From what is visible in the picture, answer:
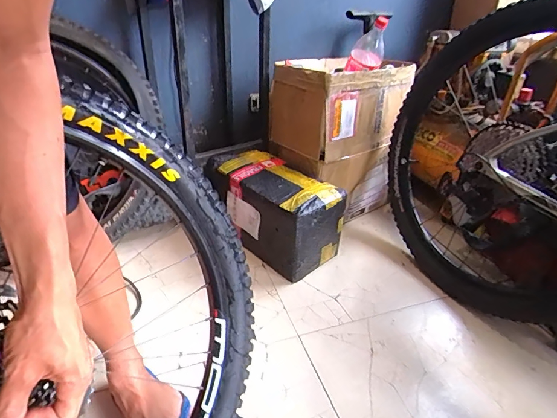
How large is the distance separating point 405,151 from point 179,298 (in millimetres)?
761

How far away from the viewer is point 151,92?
0.996m

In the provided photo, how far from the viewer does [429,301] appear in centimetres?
94.4

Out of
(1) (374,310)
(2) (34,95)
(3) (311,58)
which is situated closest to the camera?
(2) (34,95)

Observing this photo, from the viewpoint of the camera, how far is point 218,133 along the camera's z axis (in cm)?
132.8

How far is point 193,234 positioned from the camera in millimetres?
541

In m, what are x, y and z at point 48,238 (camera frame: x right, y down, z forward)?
(-0.210, 0.027, 0.331)

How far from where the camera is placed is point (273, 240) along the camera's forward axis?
3.240 ft

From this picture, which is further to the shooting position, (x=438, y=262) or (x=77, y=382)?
(x=438, y=262)

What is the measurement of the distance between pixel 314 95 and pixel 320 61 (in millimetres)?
360

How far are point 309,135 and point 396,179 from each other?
11.91 inches

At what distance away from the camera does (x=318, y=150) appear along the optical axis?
3.410ft

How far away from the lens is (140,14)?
1028 mm

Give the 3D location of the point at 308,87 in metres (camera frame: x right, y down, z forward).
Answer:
(0.083, -0.340, 1.017)

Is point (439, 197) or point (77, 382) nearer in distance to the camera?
point (77, 382)

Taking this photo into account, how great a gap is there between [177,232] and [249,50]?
2.160ft

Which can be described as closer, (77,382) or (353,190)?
(77,382)

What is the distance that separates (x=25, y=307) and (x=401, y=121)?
1.047 metres

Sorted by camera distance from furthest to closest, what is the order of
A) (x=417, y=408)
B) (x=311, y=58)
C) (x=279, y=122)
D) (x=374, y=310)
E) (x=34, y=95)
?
(x=311, y=58), (x=279, y=122), (x=374, y=310), (x=417, y=408), (x=34, y=95)

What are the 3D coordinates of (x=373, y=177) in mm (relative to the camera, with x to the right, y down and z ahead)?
(307, -100, 1176)

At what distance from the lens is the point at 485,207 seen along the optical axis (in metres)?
0.771

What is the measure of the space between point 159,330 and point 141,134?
555 millimetres

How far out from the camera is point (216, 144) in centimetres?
133.9
